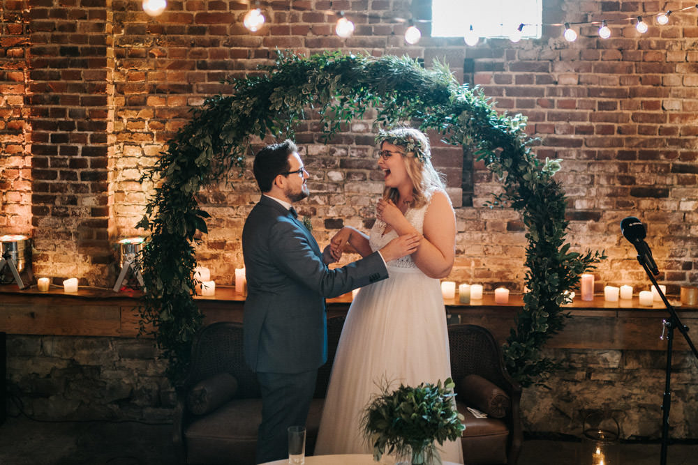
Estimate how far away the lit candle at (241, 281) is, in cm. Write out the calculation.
Edge pixels: (240, 267), (240, 294)
True size across the view ~ 18.1 cm
Size in the image = 294 - 267 = 27 px
Focal length ~ 600 px
Distance from the camera = focal length * true size / size in the image = 600 * 18.1 / 27 = 402.2 cm
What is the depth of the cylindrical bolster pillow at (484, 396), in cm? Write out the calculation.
Edge pixels: (458, 386), (508, 411)
True size across the view ~ 31.2 cm
Size in the image = sqrt((508 - 458)**2 + (411 - 386)**2) = 56 px
Distance from the camera = focal length * true size / size in the image = 600 * 31.2 / 56 = 334.3 cm
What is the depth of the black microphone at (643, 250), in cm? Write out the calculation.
Edge pixels: (633, 216), (654, 275)
True size across the view ~ 32.0 cm
Size in the image = sqrt((654 - 633)**2 + (275 - 216)**2) = 63 px
Distance from the camera = focal length * true size / size in the image = 600 * 32.0 / 63 = 304.8 cm
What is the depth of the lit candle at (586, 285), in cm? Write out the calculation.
Edge pixels: (587, 273), (587, 301)
True size across the view ~ 18.4 cm
Size in the image = 301 - 273 = 28 px
Distance from the camera = focal length * true size / size in the image = 600 * 18.4 / 28 = 394.3 cm
